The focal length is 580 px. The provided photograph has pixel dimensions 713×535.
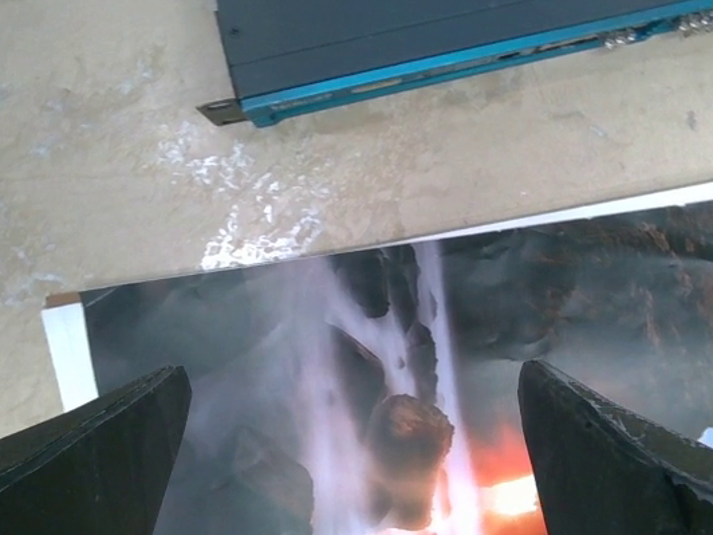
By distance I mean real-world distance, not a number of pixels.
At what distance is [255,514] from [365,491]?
0.06 m

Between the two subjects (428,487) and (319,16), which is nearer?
(319,16)

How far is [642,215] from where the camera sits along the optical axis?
1.003ft

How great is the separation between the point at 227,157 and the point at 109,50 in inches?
3.21

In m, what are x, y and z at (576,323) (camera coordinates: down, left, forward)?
(0.031, -0.121, 0.309)

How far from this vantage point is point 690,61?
30.6 centimetres

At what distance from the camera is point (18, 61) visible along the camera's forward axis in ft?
1.00

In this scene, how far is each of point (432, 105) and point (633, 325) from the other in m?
0.16

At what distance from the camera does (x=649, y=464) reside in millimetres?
79

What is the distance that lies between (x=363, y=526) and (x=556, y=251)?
0.603 ft

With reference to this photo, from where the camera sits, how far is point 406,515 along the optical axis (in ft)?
1.03

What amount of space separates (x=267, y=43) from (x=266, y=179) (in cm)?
7.1

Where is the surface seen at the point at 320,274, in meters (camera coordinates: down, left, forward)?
(0.004, 0.018, 0.308)

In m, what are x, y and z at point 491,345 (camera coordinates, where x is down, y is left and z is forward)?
(0.042, -0.073, 0.310)

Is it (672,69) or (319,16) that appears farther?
(672,69)

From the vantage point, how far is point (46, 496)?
0.277 ft

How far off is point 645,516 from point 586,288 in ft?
0.81

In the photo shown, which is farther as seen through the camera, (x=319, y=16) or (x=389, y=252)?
(x=389, y=252)

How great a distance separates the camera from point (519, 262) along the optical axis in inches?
12.12

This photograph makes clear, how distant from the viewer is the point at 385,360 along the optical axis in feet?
1.02

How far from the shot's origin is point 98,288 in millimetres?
311
